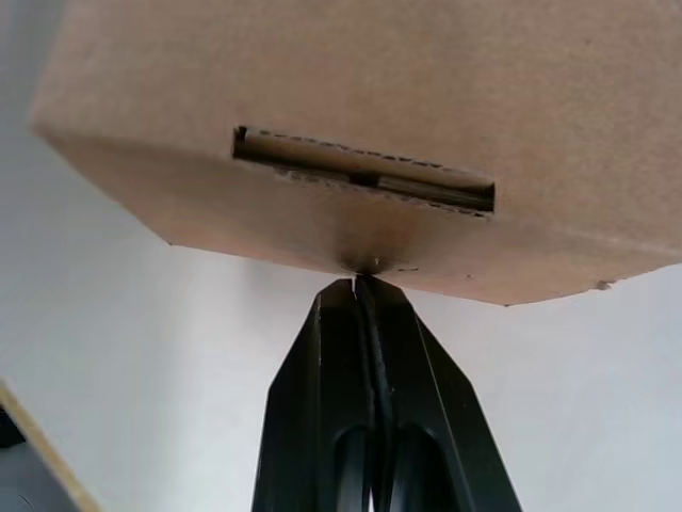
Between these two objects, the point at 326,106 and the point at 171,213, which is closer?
the point at 326,106

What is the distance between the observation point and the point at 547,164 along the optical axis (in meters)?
0.054

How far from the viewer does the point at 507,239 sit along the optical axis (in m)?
0.059

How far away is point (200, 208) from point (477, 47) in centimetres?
4.7

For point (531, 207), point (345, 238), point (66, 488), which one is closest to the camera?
point (531, 207)

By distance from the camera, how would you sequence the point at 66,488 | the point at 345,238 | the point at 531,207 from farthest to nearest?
1. the point at 66,488
2. the point at 345,238
3. the point at 531,207

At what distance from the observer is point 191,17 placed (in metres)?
0.053

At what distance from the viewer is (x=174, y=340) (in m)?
0.126

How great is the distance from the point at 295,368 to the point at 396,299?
0.024 metres

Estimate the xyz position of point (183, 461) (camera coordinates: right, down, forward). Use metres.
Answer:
(-0.044, 0.061, 0.124)

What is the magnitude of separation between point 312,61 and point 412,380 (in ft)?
0.153

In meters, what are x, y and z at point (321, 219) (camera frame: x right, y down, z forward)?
(-0.002, -0.006, 0.065)

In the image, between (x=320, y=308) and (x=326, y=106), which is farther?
(x=320, y=308)

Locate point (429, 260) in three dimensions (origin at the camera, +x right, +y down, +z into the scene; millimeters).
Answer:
(18, 1, 80)

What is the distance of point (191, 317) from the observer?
0.126 metres

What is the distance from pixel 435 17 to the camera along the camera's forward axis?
56mm

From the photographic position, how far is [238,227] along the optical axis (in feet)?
0.251

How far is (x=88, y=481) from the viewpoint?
126 mm

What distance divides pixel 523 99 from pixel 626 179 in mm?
17

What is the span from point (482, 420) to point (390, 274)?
1.63 inches

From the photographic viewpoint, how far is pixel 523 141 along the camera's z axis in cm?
5.4

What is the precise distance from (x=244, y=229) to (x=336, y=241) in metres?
0.017
